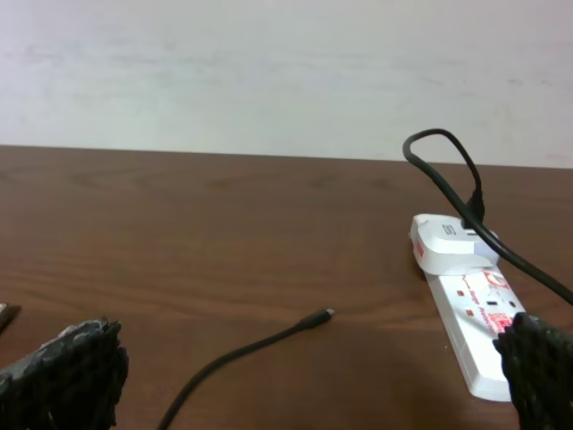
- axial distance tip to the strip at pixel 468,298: 7.1 inches
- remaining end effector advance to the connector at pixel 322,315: 7.1 inches
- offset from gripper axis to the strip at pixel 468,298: 5.1 inches to the right, then 4.6 inches down
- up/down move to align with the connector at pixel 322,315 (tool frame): 5.4 inches down
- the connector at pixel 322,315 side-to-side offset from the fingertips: 0.6 inches to the right
